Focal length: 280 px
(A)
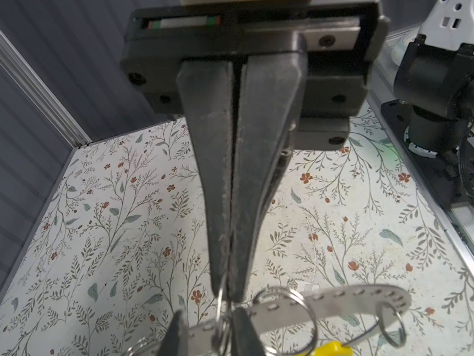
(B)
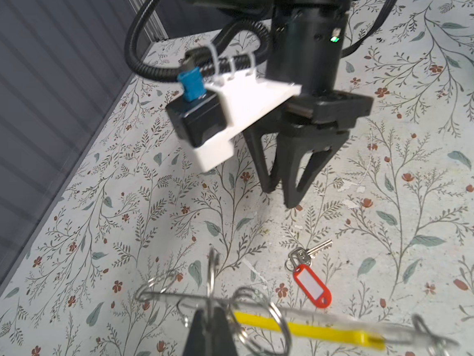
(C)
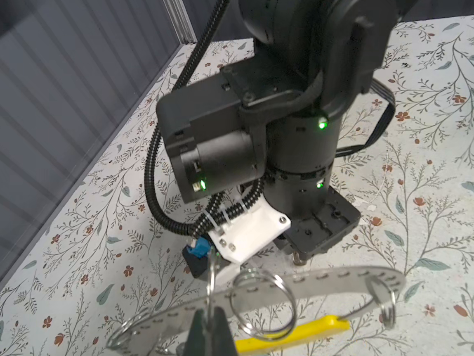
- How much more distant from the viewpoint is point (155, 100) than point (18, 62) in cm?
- In this image, point (155, 100) is behind point (18, 62) by roughly 22cm.
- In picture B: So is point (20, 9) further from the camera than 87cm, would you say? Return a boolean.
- false
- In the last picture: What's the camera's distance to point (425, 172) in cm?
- From where the picture was taken, point (425, 172) is about 39cm away.
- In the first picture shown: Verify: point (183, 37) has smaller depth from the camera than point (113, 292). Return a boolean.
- true
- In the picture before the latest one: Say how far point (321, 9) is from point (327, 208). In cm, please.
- In the real scene, point (321, 9) and point (327, 208) are separated by 23cm, point to point.
